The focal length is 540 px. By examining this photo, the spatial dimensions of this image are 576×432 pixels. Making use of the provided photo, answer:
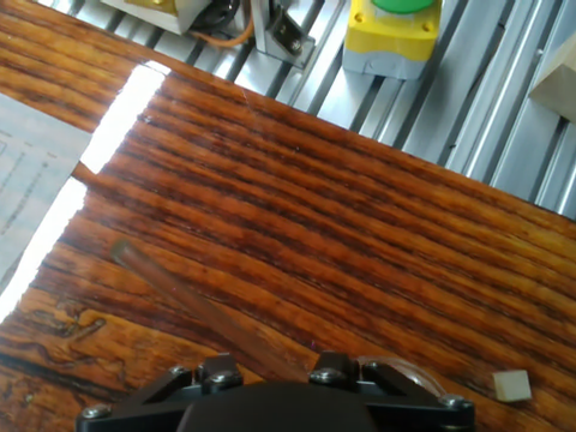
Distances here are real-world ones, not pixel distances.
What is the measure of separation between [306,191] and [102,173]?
17.2cm

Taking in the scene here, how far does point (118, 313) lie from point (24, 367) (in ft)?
0.262

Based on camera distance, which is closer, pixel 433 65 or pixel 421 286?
pixel 421 286

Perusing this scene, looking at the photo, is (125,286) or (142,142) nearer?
(125,286)

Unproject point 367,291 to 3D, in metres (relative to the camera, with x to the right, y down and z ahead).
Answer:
(0.064, 0.060, 0.433)

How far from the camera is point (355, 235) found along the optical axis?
444 mm

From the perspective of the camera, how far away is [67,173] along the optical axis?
1.497 ft

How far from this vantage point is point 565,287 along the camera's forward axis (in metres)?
0.434

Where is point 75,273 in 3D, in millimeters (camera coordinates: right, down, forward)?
(-171, 46, 437)

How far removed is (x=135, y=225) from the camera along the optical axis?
0.446 m

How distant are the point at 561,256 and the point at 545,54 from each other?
18.1 centimetres

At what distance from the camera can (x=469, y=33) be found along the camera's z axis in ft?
1.602

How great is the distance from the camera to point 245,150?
461 mm

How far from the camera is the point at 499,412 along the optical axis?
1.351ft

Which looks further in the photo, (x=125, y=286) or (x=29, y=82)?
(x=29, y=82)

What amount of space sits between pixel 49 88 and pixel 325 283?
0.963 ft

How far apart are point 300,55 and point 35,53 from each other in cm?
23.6

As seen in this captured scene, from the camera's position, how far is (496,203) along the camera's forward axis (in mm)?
450

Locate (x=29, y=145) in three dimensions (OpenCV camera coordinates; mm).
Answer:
(-220, -60, 462)

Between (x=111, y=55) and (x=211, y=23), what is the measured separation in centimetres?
9.4

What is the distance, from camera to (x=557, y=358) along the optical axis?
0.421 metres
